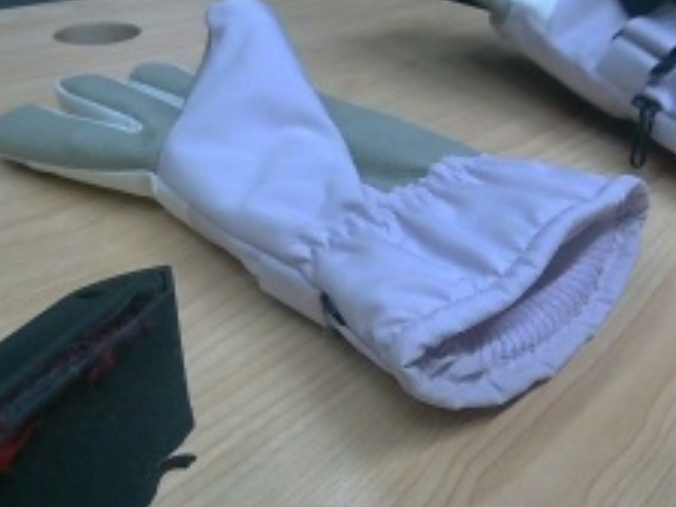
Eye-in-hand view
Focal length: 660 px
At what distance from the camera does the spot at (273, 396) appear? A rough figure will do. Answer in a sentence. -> The spot at (273, 396) sits about 18 cm away.
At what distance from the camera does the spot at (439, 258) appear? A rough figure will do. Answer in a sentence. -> The spot at (439, 258) sits about 18 cm away.
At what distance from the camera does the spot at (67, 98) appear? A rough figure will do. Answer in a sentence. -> The spot at (67, 98) sits about 29 cm away.
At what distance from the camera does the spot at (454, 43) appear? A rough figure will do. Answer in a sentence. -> The spot at (454, 43) sits about 43 cm away.
